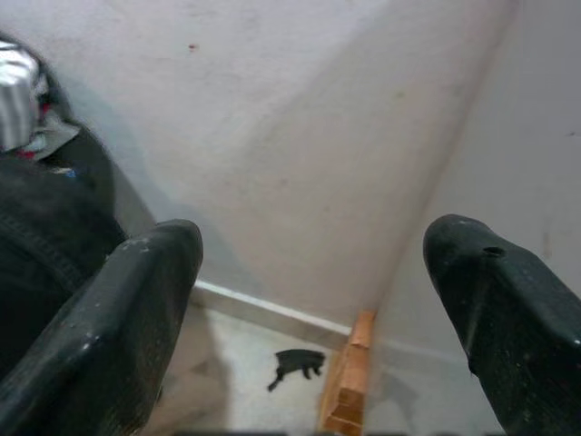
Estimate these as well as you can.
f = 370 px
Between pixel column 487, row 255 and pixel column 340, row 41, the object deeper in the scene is pixel column 340, row 41.
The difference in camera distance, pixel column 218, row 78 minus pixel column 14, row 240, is 9 inches.
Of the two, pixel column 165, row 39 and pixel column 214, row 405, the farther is pixel column 214, row 405.
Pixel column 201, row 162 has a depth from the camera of 27 inches.
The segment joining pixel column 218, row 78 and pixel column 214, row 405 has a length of 26 inches.
